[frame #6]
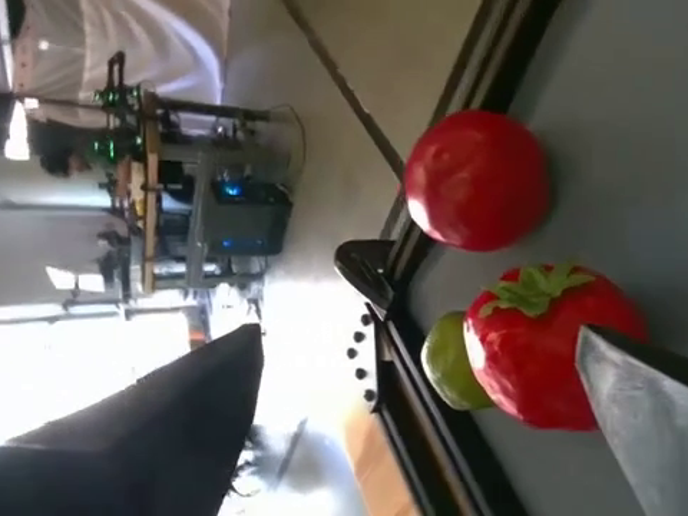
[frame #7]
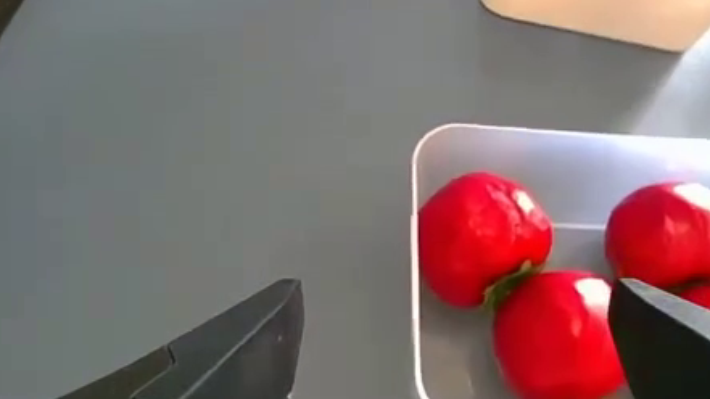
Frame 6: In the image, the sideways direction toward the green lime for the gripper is right.
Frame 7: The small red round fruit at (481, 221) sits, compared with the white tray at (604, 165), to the left in the photo.
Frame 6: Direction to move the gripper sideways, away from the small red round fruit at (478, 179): left.
